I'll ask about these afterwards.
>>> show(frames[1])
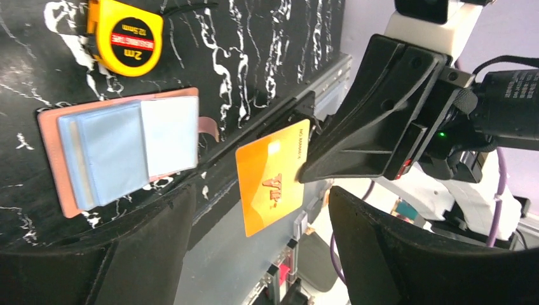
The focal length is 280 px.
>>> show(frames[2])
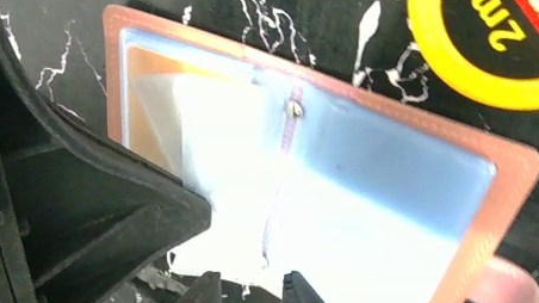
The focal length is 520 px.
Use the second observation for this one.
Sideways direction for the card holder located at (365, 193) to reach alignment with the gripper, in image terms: left.
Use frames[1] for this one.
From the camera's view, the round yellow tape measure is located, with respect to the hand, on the left.
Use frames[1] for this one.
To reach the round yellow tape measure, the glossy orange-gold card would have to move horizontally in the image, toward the left.
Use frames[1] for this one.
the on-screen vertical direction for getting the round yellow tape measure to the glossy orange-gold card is down
